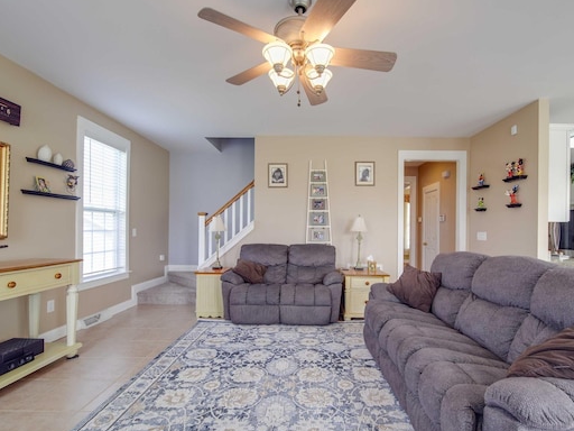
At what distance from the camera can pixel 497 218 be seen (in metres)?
3.96

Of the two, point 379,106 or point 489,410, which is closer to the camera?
point 489,410

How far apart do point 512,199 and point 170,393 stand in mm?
4208

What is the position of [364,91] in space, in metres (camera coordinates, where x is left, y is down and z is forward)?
(-0.85, -1.32, 3.25)

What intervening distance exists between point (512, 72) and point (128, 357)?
4471 millimetres

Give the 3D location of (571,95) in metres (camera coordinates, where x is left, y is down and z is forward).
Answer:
(-3.09, -1.29, 3.13)

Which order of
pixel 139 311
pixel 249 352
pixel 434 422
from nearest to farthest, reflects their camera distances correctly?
pixel 434 422 < pixel 249 352 < pixel 139 311

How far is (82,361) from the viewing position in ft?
9.08

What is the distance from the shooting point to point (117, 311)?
4.29 m

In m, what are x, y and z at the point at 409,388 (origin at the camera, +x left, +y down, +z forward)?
(-0.71, 1.01, 1.65)

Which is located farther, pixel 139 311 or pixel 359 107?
pixel 139 311

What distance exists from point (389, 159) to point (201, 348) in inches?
151

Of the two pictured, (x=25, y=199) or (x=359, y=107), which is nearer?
(x=25, y=199)

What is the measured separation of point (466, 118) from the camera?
393 centimetres

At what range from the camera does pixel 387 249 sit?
15.6 ft

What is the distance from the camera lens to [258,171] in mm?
4908

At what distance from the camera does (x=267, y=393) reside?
2.13 meters

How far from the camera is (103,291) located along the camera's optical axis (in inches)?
160

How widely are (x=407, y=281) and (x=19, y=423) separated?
3.02m

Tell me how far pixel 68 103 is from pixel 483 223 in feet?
18.2

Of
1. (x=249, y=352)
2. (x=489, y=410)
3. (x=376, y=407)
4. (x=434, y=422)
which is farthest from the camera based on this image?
(x=249, y=352)

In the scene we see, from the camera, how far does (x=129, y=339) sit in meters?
3.31

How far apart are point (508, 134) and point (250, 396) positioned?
14.0 feet
